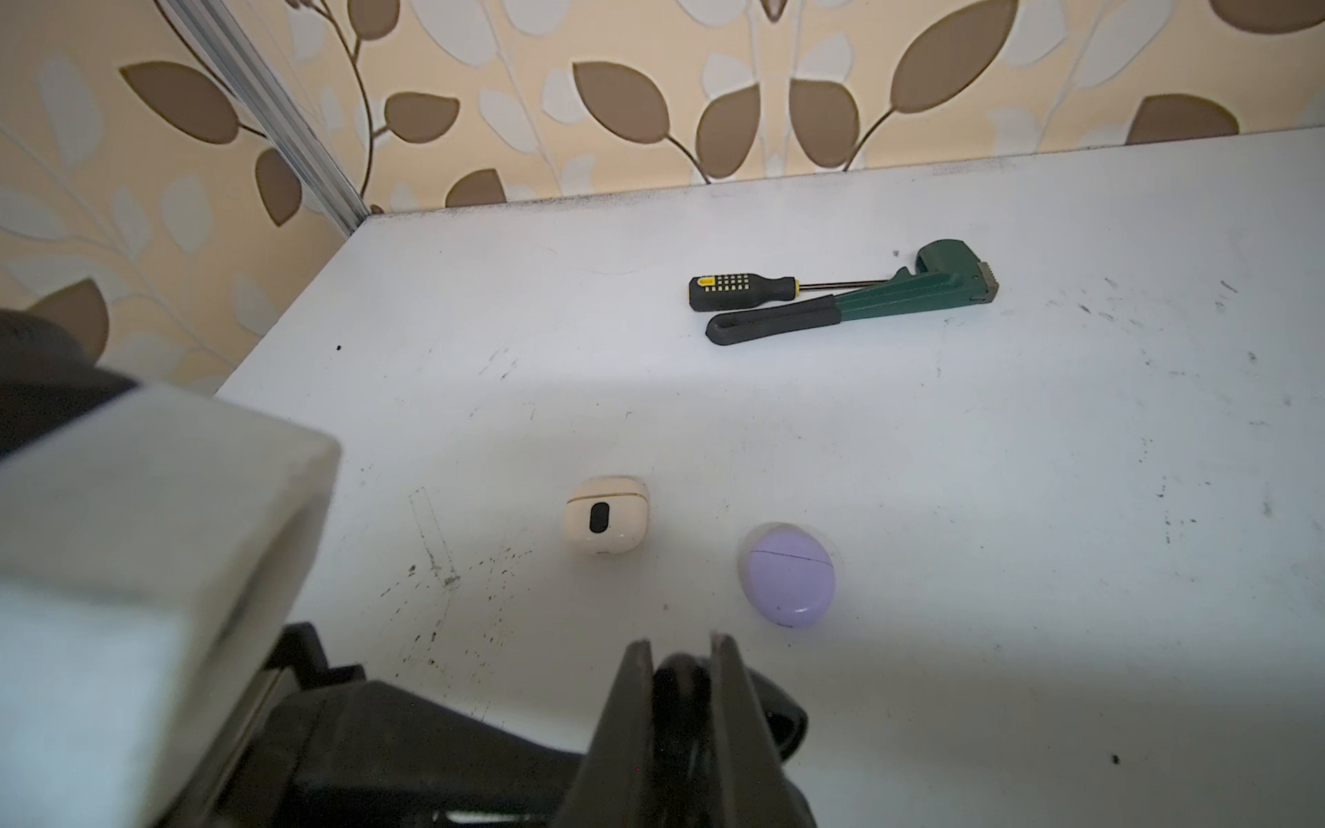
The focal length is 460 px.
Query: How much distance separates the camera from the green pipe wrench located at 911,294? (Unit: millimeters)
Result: 365 mm
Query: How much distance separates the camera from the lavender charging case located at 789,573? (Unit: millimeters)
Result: 254 mm
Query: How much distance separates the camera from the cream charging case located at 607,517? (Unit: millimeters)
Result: 287 mm
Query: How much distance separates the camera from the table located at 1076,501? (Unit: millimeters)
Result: 271 mm
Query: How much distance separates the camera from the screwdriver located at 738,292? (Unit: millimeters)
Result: 389 mm
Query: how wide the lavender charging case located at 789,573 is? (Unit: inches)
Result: 2.0 in
